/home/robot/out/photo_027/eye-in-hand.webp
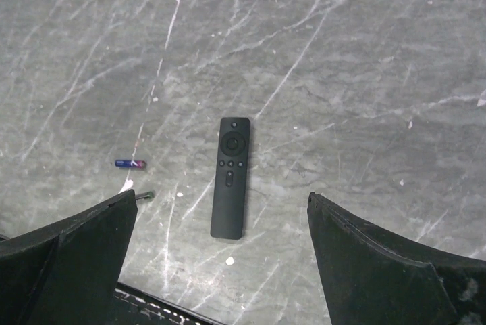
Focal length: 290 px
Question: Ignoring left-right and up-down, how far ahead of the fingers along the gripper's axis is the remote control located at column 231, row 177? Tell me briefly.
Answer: The remote control located at column 231, row 177: 5.3 inches.

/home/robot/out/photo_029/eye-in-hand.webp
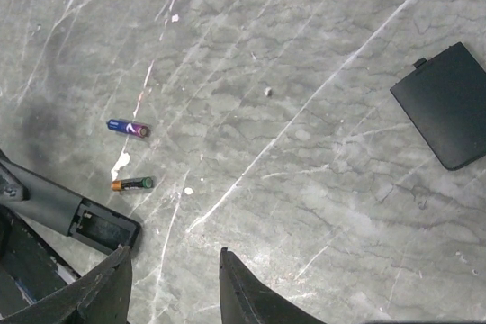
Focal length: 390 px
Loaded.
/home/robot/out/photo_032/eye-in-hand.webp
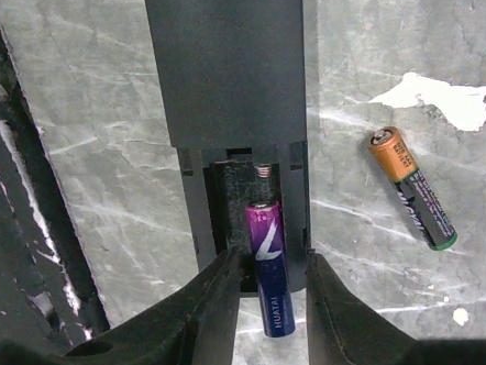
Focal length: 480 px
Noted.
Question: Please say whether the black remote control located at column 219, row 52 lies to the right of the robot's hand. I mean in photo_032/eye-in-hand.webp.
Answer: no

